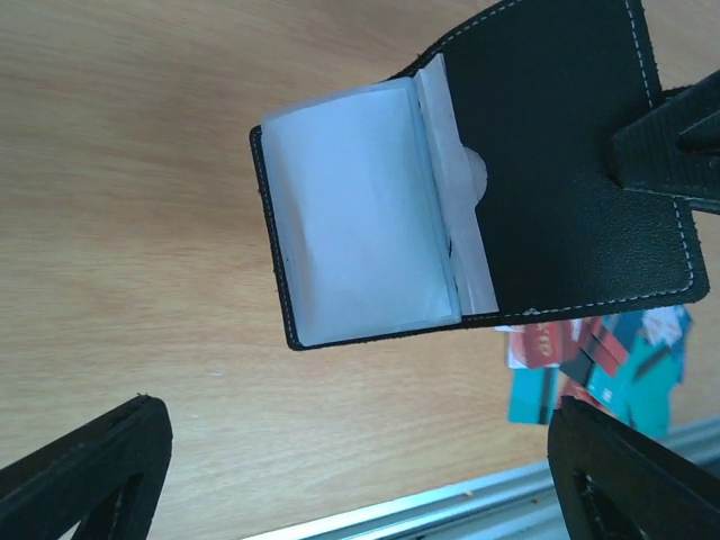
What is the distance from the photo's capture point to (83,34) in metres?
0.225

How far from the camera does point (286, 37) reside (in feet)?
0.909

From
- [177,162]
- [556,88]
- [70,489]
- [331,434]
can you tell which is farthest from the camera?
[331,434]

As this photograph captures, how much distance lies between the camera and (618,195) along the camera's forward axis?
12.8cm

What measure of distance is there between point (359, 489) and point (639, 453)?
0.253 metres

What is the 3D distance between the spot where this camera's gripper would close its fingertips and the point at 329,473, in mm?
207

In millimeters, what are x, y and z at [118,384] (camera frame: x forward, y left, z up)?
(226, 123, -61)

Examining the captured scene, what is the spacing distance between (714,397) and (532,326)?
1.042 ft

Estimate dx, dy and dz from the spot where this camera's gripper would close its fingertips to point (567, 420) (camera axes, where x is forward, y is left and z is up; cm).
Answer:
(-1.0, -4.1, 0.4)

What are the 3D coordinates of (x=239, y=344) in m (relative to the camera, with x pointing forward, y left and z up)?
(0.256, 0.068, -0.045)

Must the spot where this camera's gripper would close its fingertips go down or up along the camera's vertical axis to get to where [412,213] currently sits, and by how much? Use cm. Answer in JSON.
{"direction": "up", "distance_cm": 5.2}

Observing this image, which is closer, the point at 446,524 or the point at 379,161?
the point at 379,161

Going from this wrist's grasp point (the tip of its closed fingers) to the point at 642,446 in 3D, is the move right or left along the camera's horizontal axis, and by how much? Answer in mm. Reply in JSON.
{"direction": "right", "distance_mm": 46}

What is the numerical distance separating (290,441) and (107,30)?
25.1 centimetres

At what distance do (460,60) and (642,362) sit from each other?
0.411m

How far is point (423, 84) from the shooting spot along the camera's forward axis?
15.5 centimetres

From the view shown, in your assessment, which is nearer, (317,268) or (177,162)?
(317,268)

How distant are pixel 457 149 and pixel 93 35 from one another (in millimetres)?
205

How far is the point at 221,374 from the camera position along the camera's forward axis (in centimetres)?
25.0

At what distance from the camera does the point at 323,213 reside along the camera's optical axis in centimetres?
15.1

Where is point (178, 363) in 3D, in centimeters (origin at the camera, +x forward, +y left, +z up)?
(24.0, 9.7, -5.3)

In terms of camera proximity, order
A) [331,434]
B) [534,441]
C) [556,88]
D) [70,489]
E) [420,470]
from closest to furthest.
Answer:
[70,489] → [556,88] → [331,434] → [420,470] → [534,441]

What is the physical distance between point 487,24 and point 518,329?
26.3 cm

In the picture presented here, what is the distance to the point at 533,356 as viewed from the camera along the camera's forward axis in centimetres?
36.1

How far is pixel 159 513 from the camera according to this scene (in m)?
0.232

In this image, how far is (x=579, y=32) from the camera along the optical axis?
0.429ft

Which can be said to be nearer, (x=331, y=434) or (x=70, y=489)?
(x=70, y=489)
